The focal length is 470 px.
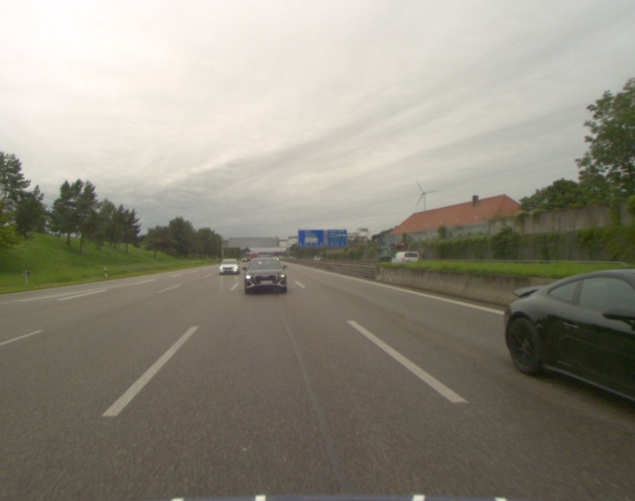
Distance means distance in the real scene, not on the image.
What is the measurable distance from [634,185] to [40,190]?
56.9 meters

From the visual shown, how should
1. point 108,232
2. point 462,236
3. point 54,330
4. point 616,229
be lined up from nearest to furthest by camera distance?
point 54,330, point 616,229, point 462,236, point 108,232

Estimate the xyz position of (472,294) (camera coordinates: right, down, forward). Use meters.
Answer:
(2.57, 0.79, 8.49)

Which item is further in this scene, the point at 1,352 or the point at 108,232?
the point at 108,232

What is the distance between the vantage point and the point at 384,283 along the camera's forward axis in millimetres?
24303

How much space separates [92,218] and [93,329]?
203 feet

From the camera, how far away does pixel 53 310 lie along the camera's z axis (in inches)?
593

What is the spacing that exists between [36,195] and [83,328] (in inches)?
1737

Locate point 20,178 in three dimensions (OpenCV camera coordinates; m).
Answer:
(-30.02, -7.22, 43.83)

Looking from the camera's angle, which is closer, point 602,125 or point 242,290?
point 242,290

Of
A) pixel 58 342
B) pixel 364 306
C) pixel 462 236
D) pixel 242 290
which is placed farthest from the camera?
pixel 462 236

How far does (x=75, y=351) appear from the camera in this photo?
8.22m

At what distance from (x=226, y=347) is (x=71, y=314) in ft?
27.1

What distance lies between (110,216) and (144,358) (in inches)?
2514

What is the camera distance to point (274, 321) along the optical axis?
11.5m

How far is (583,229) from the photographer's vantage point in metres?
45.0

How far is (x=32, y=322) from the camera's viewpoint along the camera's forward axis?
1214 centimetres

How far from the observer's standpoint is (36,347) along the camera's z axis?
8638 millimetres

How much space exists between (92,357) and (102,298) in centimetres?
1339

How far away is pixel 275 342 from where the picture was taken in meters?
9.03

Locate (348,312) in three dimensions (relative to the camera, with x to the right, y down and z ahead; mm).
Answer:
(736, 1742, 13215)

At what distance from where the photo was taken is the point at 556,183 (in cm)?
6601

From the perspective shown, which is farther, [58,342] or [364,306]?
[364,306]
